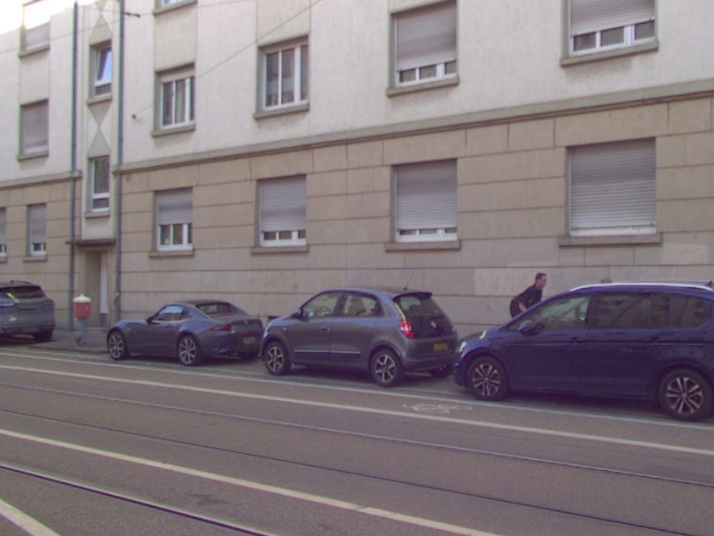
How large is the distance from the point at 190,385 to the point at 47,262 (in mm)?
15113

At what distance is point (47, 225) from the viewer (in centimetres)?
2696

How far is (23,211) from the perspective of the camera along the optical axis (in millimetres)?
27906

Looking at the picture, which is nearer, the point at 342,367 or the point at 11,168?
the point at 342,367

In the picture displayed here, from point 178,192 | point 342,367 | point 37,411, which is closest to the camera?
point 37,411

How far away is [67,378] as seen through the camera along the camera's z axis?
14.5m

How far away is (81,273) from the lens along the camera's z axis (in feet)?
84.3

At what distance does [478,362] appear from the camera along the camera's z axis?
11977mm

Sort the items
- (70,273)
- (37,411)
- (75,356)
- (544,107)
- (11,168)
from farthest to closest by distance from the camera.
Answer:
(11,168), (70,273), (75,356), (544,107), (37,411)

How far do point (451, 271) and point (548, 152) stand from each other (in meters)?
3.05

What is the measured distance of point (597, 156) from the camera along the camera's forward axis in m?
15.3

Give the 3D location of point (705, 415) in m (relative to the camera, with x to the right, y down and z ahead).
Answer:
(4.18, 1.73, 10.10)

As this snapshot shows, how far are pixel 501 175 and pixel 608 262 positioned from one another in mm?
2732

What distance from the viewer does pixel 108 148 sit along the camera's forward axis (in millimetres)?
25004

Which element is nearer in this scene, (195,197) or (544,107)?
(544,107)

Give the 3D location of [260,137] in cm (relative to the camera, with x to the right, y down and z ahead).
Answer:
(-233, -310, 2084)

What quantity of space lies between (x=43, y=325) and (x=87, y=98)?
7361 mm

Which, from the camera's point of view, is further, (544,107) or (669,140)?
(544,107)

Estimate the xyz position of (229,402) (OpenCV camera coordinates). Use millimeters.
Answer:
(-1644, 1686, 11094)

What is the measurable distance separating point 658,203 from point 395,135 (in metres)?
5.84

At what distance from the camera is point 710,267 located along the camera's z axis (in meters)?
13.8

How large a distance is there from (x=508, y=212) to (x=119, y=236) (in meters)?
12.7

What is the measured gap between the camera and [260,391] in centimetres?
1268
